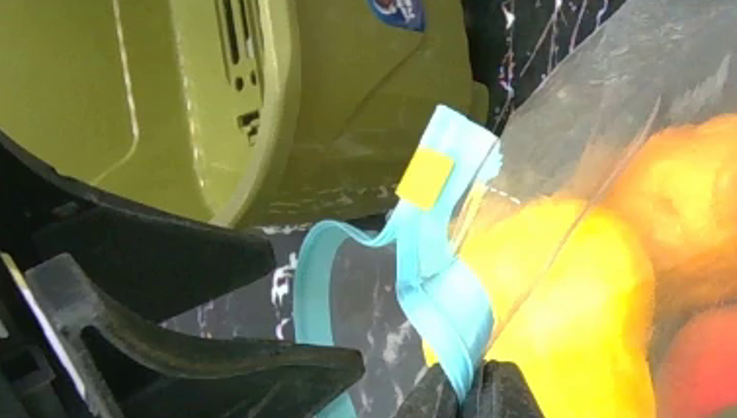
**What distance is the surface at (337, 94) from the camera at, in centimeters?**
The surface at (337, 94) sits 36 cm from the camera.

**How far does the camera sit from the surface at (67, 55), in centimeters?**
Seen from the camera, the surface at (67, 55) lies at a depth of 57 cm.

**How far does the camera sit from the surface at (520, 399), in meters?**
The surface at (520, 399) has a depth from the camera of 0.12 m.

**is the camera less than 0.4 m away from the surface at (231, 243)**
yes

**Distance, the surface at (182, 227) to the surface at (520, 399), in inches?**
The direct distance between the surface at (182, 227) and the surface at (520, 399) works out to 8 in.

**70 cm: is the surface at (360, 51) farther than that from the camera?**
no

